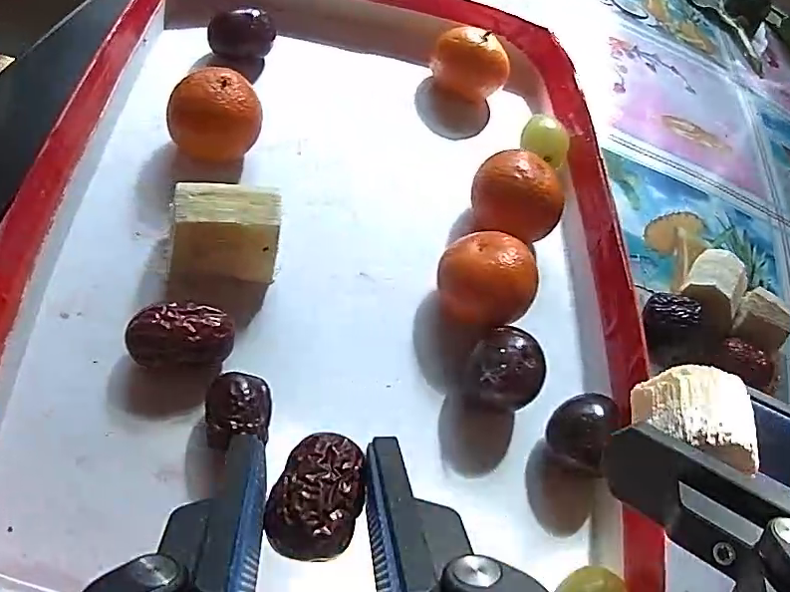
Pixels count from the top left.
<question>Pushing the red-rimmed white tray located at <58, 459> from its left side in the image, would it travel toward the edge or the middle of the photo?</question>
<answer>The middle.</answer>
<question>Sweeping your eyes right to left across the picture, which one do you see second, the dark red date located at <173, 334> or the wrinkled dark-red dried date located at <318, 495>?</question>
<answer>The dark red date.</answer>
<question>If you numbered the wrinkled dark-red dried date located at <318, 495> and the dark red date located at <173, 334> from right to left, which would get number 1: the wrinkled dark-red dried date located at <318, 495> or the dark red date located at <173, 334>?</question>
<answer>The wrinkled dark-red dried date.</answer>
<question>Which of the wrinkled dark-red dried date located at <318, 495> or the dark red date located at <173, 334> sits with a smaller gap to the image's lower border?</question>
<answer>The wrinkled dark-red dried date.</answer>
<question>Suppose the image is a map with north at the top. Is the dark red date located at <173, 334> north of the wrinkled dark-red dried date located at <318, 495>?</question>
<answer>Yes.</answer>
